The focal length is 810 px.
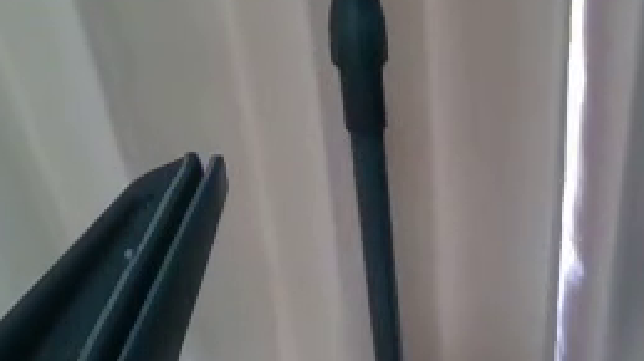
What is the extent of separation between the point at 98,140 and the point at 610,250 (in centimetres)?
48.5

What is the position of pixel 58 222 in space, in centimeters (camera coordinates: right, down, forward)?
(-24.9, 4.3, 83.0)

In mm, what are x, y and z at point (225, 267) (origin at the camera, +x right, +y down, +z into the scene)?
(-92, 88, 832)

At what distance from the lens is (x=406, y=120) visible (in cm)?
75.1

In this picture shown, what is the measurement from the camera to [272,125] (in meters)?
0.727

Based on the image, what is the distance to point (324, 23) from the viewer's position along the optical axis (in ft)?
2.131

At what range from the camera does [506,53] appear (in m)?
0.674

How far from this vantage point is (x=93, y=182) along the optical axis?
0.769 m

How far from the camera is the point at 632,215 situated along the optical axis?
2.461ft

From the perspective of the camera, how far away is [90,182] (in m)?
0.771

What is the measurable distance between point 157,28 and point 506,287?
417 mm

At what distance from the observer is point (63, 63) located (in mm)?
698

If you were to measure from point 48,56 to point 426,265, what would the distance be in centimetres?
40.7

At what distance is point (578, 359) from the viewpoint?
2.813 ft

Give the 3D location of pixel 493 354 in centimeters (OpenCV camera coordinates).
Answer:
(19.4, 19.6, 88.0)
